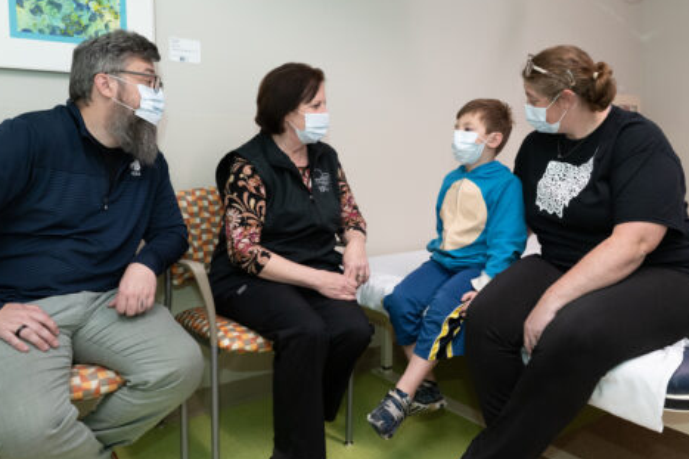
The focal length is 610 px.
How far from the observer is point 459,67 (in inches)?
113

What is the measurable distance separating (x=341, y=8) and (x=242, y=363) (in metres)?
1.46

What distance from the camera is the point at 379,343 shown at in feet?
9.08

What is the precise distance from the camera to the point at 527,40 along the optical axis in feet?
10.2

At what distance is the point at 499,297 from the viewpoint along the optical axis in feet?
5.45

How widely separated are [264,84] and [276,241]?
0.50 m

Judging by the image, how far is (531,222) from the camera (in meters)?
1.86

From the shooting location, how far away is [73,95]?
1.69 metres

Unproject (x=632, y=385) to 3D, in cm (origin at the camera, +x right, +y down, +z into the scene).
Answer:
(66, 36, 140)

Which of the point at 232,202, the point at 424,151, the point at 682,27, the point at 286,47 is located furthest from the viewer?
the point at 682,27

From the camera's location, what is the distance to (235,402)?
7.83ft

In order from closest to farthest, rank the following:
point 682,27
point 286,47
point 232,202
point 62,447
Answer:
point 62,447 < point 232,202 < point 286,47 < point 682,27

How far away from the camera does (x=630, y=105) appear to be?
3.69 meters

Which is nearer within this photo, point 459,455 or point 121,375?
point 121,375

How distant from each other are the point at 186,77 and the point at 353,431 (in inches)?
52.9

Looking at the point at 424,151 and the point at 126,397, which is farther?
the point at 424,151

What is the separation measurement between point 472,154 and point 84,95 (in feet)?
3.79

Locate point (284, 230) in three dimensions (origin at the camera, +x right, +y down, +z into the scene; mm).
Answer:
(-186, 4, 1900)

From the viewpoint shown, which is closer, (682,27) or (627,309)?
(627,309)

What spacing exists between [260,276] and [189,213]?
0.41m

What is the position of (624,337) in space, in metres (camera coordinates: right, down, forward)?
(0.65, 0.25, 1.41)

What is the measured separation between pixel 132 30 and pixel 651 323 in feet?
5.72

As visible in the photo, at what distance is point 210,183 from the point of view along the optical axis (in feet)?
7.31
